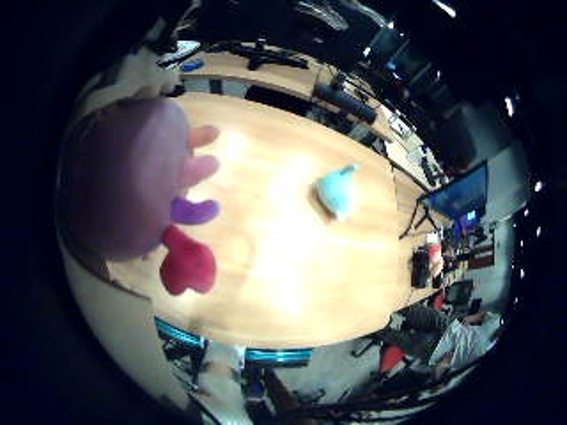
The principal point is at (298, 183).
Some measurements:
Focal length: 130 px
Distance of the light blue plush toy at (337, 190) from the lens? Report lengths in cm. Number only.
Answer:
30.7
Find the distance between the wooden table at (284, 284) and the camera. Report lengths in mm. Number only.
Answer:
282
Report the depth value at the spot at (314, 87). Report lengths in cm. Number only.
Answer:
41.8
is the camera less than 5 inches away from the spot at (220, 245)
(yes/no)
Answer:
No
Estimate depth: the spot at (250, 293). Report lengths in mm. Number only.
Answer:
253
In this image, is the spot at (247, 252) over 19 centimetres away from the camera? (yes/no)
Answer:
Yes
